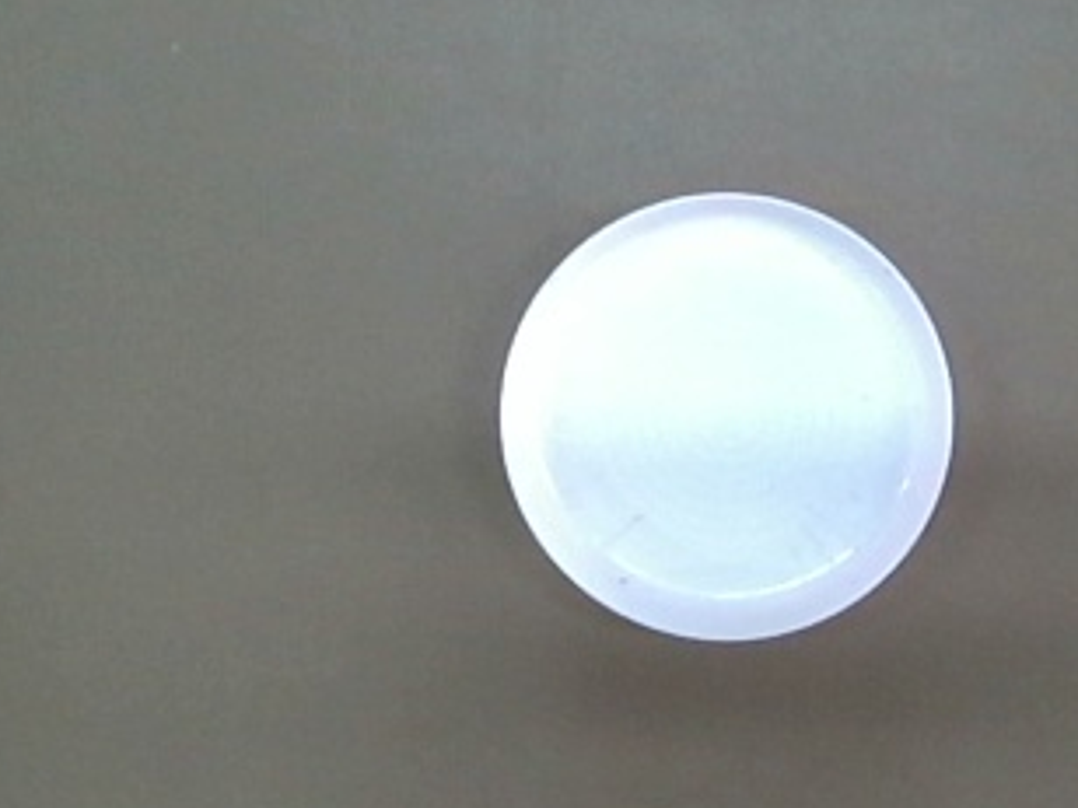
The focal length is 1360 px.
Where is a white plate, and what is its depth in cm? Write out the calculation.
Location: (722, 379)
Opposite edges: (502, 416), (950, 416)
Apparent span = 950 - 502 = 448 px
Real span ≈ 18.4 cm
Distance = focal length * real span / apparent span = 1360 * 18.4 / 448 = 55.9 cm
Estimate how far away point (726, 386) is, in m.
0.564
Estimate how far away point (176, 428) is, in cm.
57.4
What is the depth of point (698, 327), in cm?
56.0
